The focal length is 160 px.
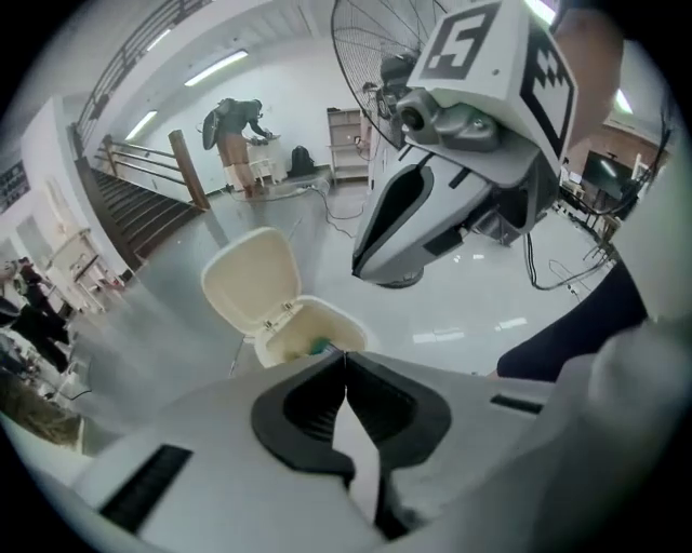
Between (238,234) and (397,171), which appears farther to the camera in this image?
(238,234)

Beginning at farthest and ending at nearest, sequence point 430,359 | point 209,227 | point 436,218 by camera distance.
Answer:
point 209,227
point 430,359
point 436,218

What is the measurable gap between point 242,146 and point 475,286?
2.78m

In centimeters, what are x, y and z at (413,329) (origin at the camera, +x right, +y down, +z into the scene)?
(33.8, 27.4, 72.4)

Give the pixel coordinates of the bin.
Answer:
(308, 328)

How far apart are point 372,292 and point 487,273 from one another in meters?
0.84

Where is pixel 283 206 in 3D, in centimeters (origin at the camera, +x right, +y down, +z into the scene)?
(-56.2, -63.0, 142.0)

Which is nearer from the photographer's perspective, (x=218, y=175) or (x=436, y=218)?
(x=436, y=218)

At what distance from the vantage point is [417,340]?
26.88 inches

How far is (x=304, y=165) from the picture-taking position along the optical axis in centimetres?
254.9

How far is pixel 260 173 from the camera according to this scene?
7.729ft

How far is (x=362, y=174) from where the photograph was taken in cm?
273.2

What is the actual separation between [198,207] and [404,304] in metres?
3.02

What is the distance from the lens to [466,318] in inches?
28.41

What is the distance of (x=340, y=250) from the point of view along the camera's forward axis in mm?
1277

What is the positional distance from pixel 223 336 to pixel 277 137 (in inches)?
118.72

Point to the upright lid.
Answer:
[251, 280]

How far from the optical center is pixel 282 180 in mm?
2483

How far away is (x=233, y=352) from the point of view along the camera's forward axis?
45.0 centimetres
